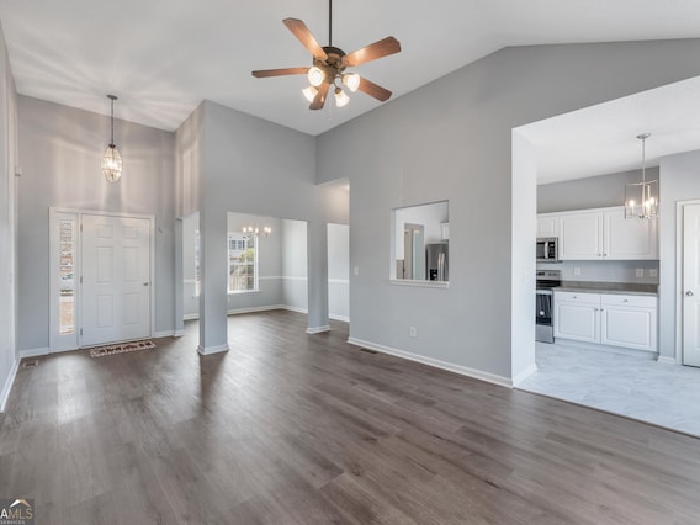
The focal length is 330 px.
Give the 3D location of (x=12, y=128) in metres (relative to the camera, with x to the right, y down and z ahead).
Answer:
(-4.16, -1.65, 4.02)

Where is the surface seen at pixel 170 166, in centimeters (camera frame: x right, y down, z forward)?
(-321, -171, 582)

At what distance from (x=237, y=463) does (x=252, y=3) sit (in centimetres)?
368

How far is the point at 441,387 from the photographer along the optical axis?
349 centimetres

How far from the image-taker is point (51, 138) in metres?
4.76

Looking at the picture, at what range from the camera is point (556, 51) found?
3116 millimetres

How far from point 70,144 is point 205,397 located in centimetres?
448

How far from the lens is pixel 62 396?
10.8 feet

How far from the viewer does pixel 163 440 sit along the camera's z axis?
2.48 m

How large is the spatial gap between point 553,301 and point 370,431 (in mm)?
4222

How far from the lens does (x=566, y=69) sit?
3052mm

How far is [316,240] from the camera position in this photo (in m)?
6.10

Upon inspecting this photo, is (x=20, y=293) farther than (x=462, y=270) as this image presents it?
Yes

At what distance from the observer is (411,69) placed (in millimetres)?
3855

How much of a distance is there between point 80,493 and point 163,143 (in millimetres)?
5435

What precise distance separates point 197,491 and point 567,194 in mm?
6687

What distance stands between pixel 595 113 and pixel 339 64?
247cm

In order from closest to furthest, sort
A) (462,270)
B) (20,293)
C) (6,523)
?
(6,523) → (462,270) → (20,293)

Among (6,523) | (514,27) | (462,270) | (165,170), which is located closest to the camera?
(6,523)

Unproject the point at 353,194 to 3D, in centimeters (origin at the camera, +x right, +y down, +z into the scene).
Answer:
(5, -111, 529)

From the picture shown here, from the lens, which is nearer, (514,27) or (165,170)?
(514,27)

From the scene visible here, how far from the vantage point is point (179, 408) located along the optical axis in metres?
3.02

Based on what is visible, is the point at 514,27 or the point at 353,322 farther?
the point at 353,322
